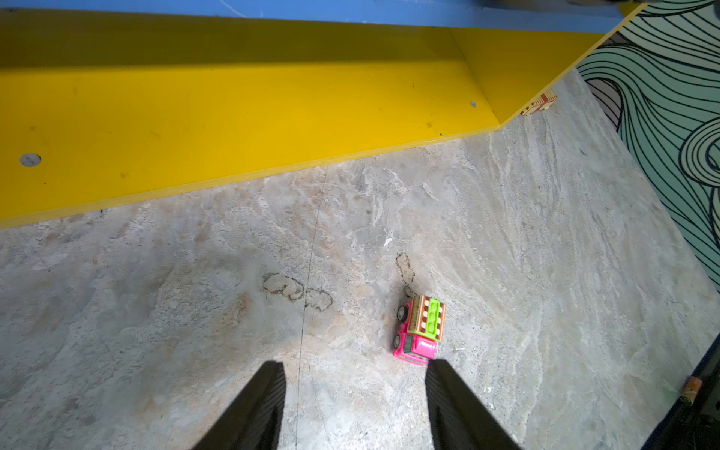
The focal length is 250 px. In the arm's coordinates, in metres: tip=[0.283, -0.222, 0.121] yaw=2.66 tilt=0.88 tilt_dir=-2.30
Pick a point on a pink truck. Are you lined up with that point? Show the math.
Pink truck: pixel (419, 331)
Where the gripper would land if lowered vertically: (312, 353)
Offset right in the picture ≈ 0.077 m
Offset up in the picture ≈ 0.015 m
Picture right, in the arm's axes = (cos(yaw), sin(yaw)) = (cos(2.66), sin(2.66)) = (-0.886, 0.463)
Picture up, in the arm's axes = (-sin(yaw), cos(yaw)) = (-0.463, -0.886)
Move = offset right × picture right + offset up × picture up = 0.077 × (-0.886, 0.463) + 0.015 × (-0.463, -0.886) = (-0.075, 0.022) m
Target = tip + move = (0.283, -0.222) + (-0.075, 0.022) = (0.208, -0.200) m
Distance to move = √((-0.075)² + 0.022²) = 0.078 m
Lined up (within 0.02 m)? 0.078 ≥ 0.02, so no
